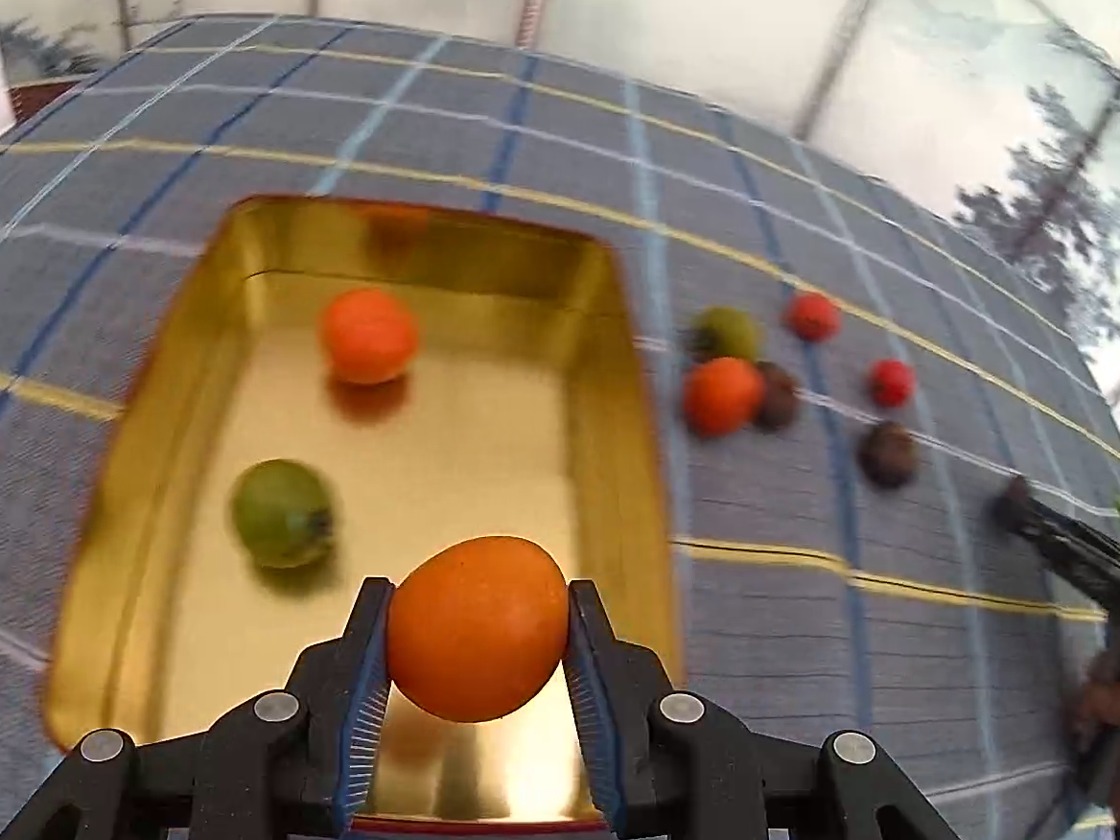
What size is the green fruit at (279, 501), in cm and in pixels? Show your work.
Real size ≈ 3.5 cm
Edges: (269, 461), (295, 567)
Size in pixels = √((295 − 269)² + (567 − 461)²) = 109 px
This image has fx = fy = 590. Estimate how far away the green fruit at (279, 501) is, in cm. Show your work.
Depth = focal length × real size / size in pixels = 590 × 3.5 / 109 = 18.9 cm
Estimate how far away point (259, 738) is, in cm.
7.0
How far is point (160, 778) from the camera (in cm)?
6.4
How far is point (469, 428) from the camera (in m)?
0.246
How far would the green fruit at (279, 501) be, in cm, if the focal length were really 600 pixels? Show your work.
Depth = focal length × real size / size in pixels = 600 × 3.5 / 109 = 19.3 cm
